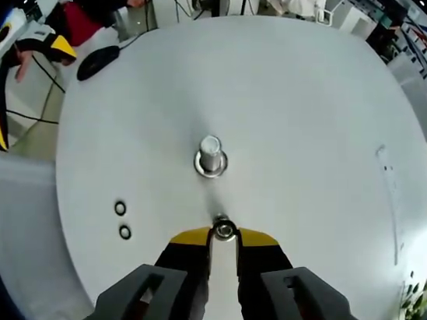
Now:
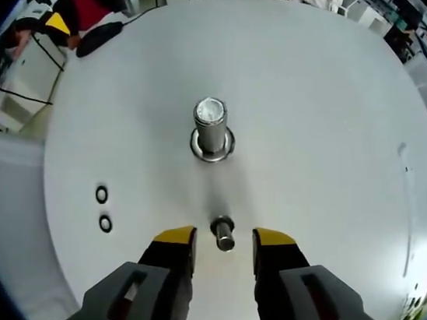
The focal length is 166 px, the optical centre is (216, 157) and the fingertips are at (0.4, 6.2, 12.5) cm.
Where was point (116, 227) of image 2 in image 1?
[135, 234]
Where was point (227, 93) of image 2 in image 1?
[219, 112]
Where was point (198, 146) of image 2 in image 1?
[200, 165]
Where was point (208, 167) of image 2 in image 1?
[208, 181]
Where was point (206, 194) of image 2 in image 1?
[208, 204]
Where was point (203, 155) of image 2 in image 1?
[204, 172]
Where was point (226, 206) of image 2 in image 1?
[225, 212]
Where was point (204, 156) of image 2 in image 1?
[204, 173]
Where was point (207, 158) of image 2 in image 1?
[207, 174]
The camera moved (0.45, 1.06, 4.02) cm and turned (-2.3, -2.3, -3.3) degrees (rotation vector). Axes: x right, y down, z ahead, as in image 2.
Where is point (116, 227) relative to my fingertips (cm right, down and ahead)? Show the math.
In image 1: (135, 234)
Lens distortion: too large to triangulate
Estimated depth ≈ 13.1 cm
Right of the camera ≈ -9.9 cm
Down from the camera ≈ 6.8 cm
Offset = (right, down, depth) − fingertips = (-9.9, 6.8, 13.1) − (0.4, 6.2, 12.5) = (-10.3, 0.6, 0.6) cm
Is that point where the fingertips would close? no
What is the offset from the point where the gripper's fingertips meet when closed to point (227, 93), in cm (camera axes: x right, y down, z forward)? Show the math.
In image 1: (219, 112)
Lens distortion: too large to triangulate
Estimated depth ≈ 16.6 cm
Right of the camera ≈ 1.1 cm
Down from the camera ≈ -6.7 cm
Offset = (right, down, depth) − fingertips = (1.1, -6.7, 16.6) − (0.4, 6.2, 12.5) = (0.7, -12.9, 4.1) cm
Is that point where the fingertips would close? no
